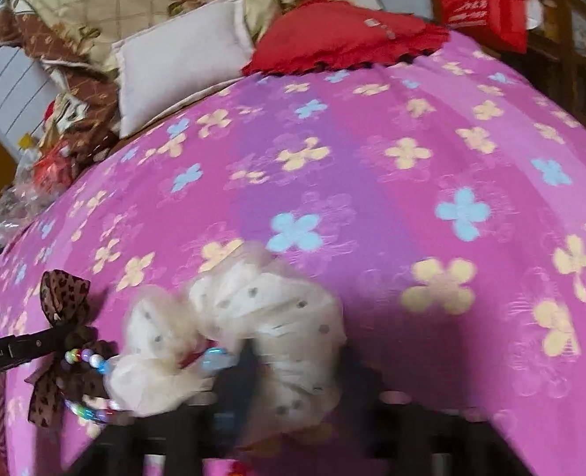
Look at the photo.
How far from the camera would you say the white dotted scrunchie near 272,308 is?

0.112 m

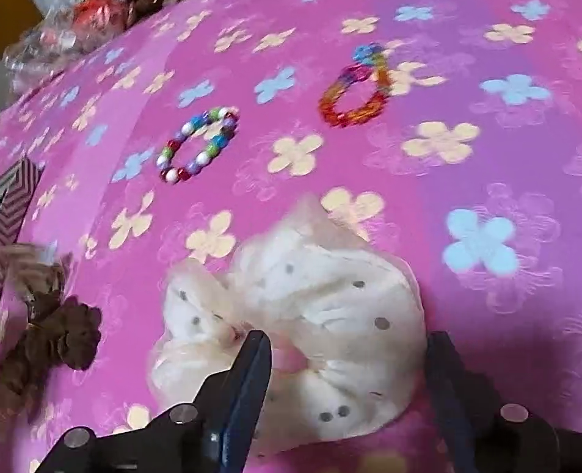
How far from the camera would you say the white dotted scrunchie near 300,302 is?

0.130 m

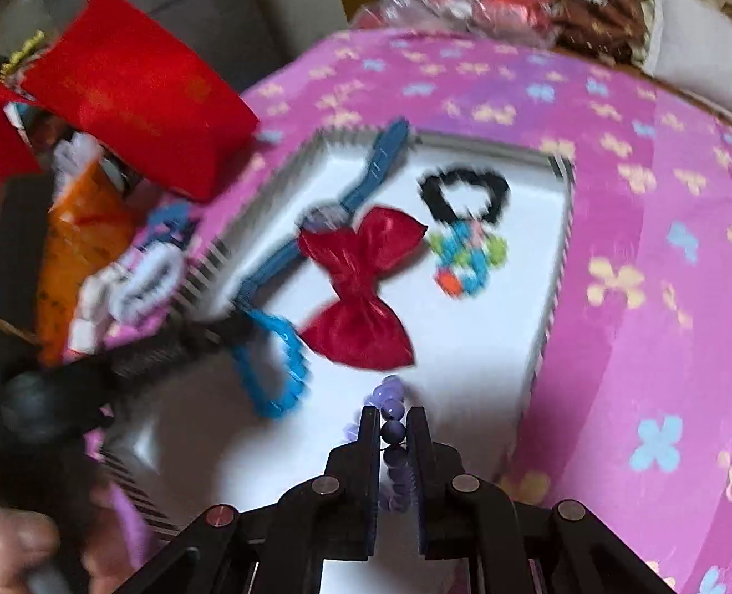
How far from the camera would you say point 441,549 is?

0.060 m

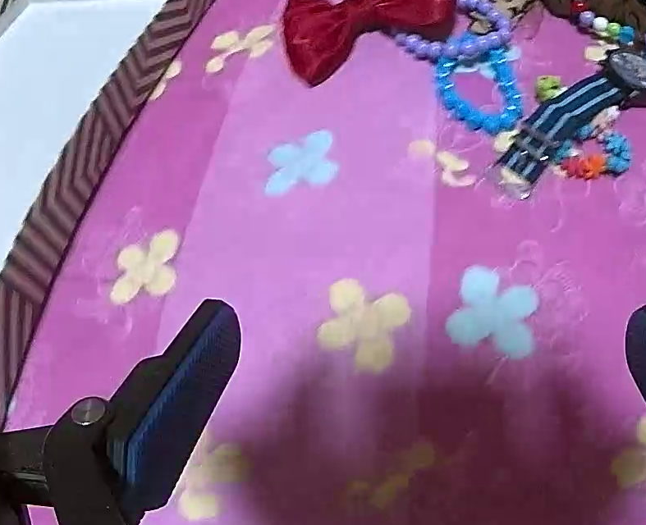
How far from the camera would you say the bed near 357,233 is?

0.228 m

